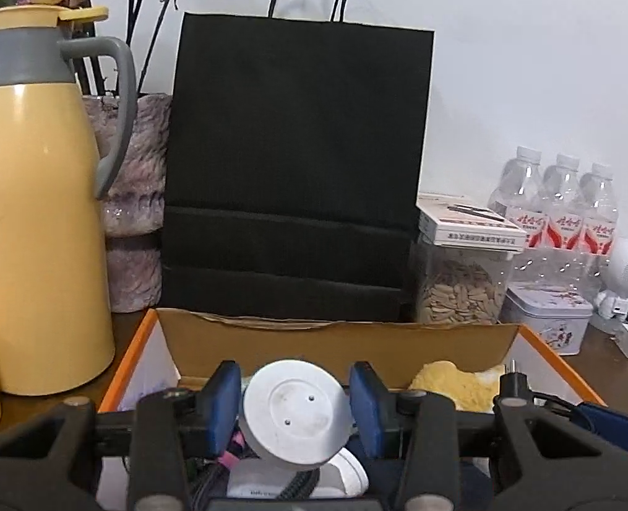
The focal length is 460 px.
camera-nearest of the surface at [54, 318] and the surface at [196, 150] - The surface at [54, 318]
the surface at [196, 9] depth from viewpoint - 48.7 centimeters
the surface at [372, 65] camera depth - 41.3 centimeters
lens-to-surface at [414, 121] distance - 42.1 centimeters
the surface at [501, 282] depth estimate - 47.4 centimeters
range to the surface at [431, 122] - 54.0 centimeters
